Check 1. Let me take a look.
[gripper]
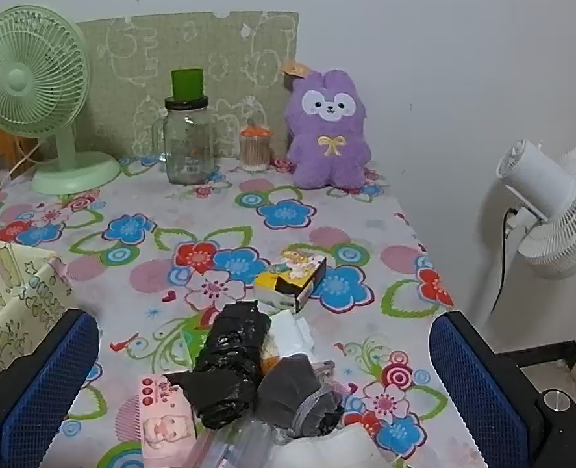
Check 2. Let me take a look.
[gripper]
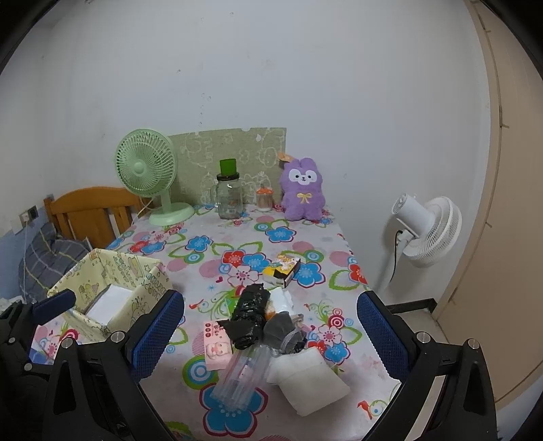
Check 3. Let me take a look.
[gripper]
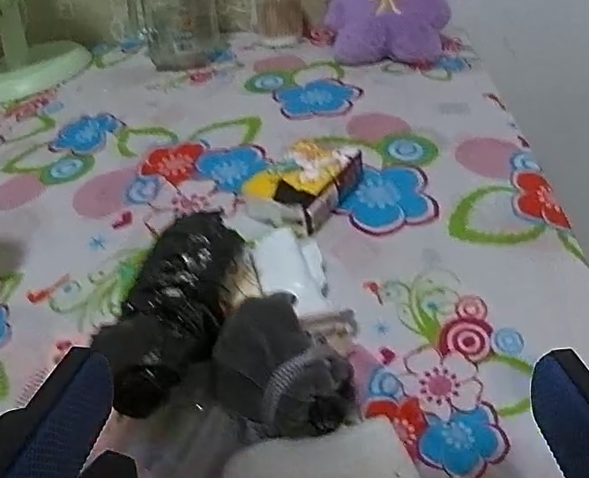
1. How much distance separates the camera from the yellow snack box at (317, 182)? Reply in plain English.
Its depth is about 0.341 m.
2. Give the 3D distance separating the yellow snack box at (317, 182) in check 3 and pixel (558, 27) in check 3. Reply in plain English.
That's roughly 0.534 m.
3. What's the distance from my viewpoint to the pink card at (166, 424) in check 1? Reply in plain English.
About 0.259 m from the camera.
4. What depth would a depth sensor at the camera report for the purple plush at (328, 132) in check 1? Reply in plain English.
Depth: 0.630 m.
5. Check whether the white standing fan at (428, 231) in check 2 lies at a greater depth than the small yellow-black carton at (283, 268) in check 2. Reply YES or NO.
YES
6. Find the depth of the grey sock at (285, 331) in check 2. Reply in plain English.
It's 0.253 m away.
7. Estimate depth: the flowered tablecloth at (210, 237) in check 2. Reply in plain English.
Estimated at 0.558 m.
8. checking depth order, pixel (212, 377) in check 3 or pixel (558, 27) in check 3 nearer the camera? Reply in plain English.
Pixel (212, 377) in check 3.
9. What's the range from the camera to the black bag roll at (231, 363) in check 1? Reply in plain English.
Around 0.267 m.
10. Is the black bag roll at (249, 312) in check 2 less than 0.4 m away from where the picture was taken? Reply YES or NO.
YES
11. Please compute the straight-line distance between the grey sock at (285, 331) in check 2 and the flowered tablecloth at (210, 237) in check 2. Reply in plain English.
Somewhere around 0.374 m.
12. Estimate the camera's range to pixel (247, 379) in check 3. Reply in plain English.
Maybe 0.219 m.
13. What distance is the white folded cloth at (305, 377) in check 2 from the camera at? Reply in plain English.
Close to 0.206 m.
